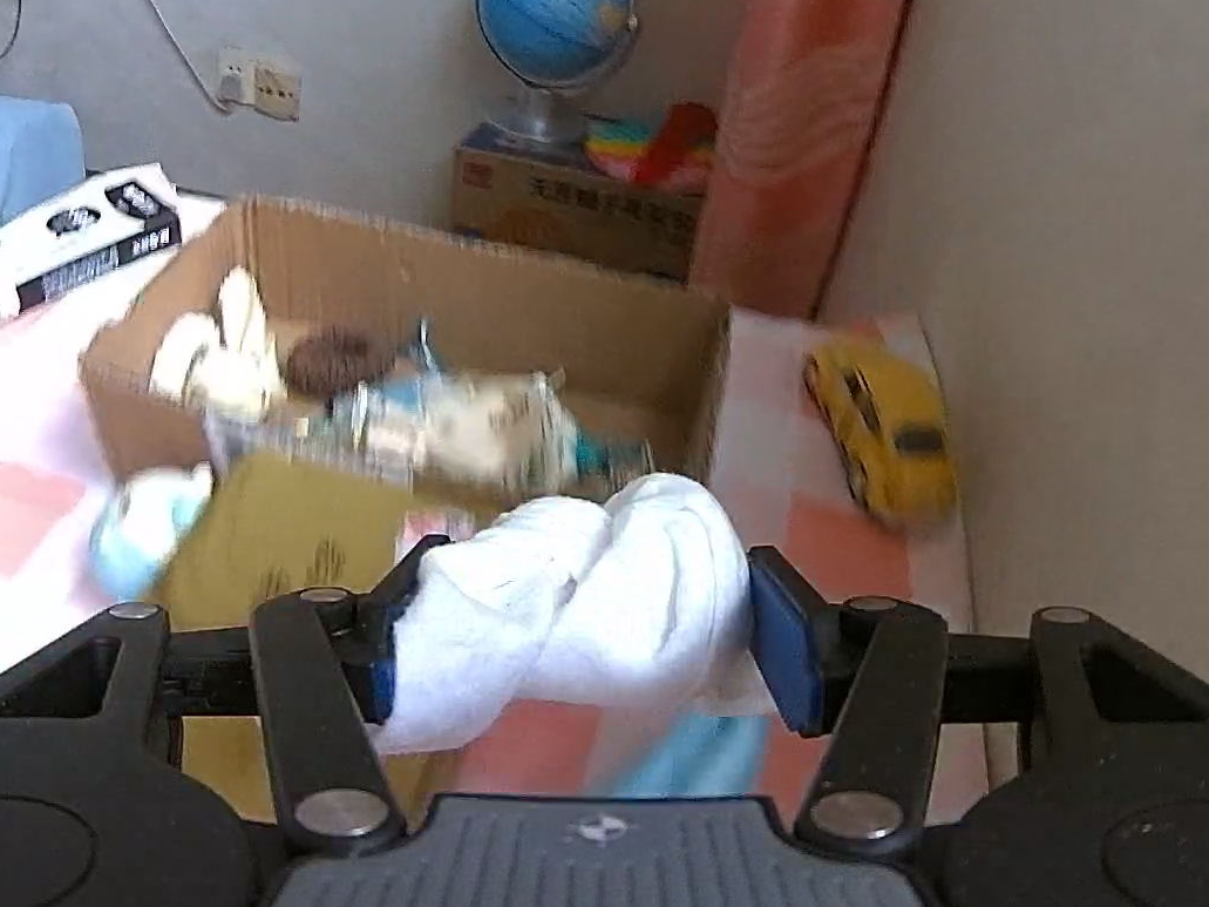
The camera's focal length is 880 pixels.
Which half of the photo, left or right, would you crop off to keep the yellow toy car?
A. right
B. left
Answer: B
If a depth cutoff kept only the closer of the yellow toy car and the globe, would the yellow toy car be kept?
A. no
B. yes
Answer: B
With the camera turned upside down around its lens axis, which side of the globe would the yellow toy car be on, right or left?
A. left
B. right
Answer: A
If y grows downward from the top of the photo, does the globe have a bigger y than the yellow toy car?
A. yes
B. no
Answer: B
